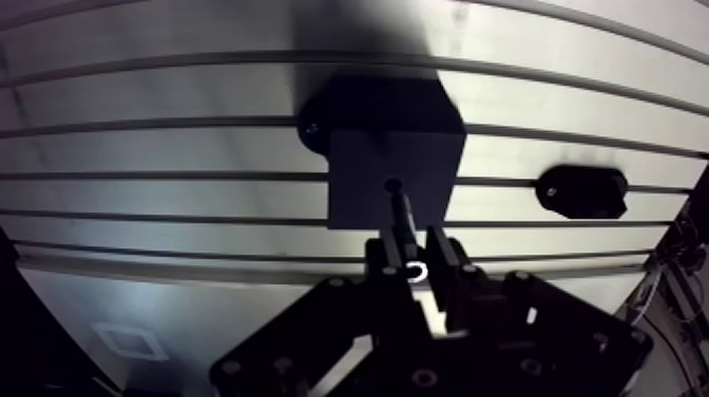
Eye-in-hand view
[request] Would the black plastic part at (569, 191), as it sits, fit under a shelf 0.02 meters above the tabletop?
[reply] no
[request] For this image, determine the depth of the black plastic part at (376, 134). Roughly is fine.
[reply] 0.21 meters
